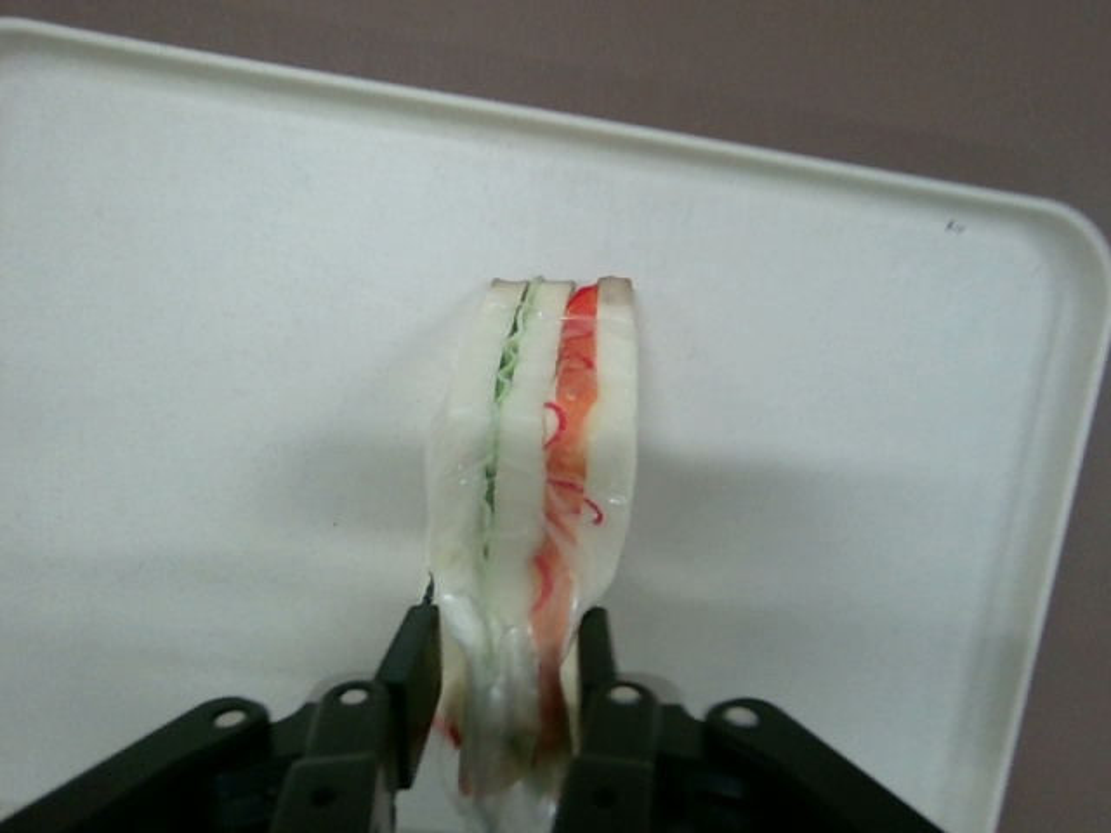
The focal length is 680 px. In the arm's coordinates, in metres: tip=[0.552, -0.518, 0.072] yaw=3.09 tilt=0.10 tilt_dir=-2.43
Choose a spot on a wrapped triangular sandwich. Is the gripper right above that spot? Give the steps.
Wrapped triangular sandwich: pixel (539, 504)
Going straight down, the gripper lands at: (510, 641)
Offset right in the image ≈ 0.007 m
Offset up in the image ≈ 0.035 m
Image right, in the arm's axes = (cos(yaw), sin(yaw)) = (cos(3.09), sin(3.09)) = (-0.999, 0.052)
Image up, in the arm's axes = (-sin(yaw), cos(yaw)) = (-0.052, -0.999)
Move = offset right × image right + offset up × image up = 0.007 × (-0.999, 0.052) + 0.035 × (-0.052, -0.999) = (-0.009, -0.035) m
Goal = tip + move = (0.552, -0.518) + (-0.009, -0.035) = (0.543, -0.553) m
Distance to move = √((-0.009)² + (-0.035)²) = 0.036 m
Lined up (within 0.02 m)? 0.036 ≥ 0.02, so no
